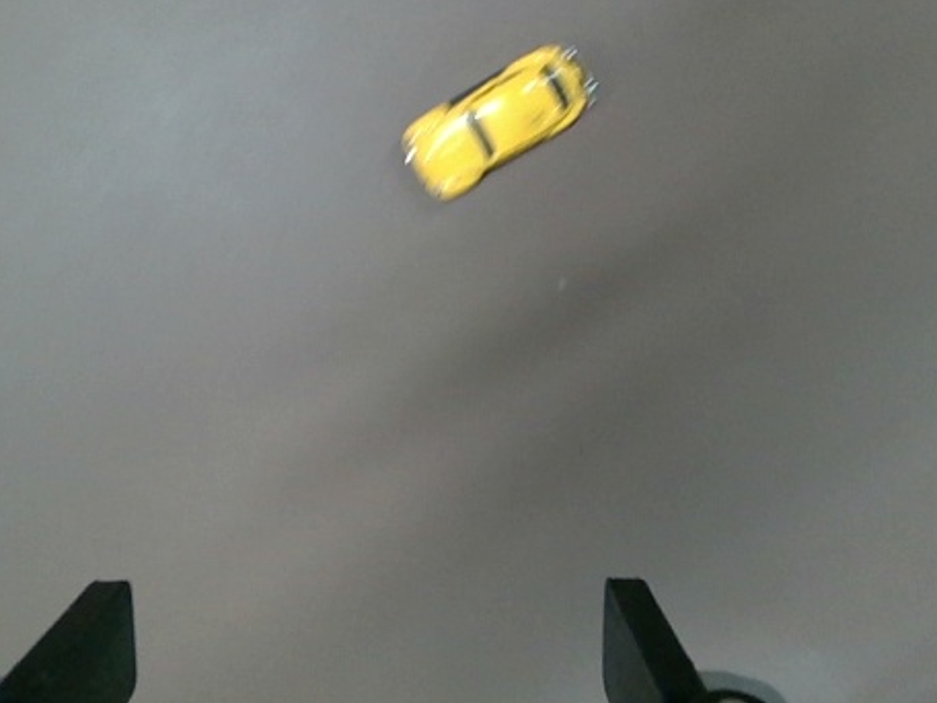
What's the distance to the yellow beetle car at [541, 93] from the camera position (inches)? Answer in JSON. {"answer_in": 18.1}
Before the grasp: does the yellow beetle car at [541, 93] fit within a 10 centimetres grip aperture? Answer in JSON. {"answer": true}
